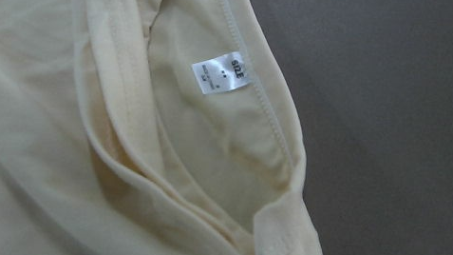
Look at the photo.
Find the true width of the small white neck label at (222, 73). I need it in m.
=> 0.025 m
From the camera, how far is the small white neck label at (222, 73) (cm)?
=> 22.1 cm
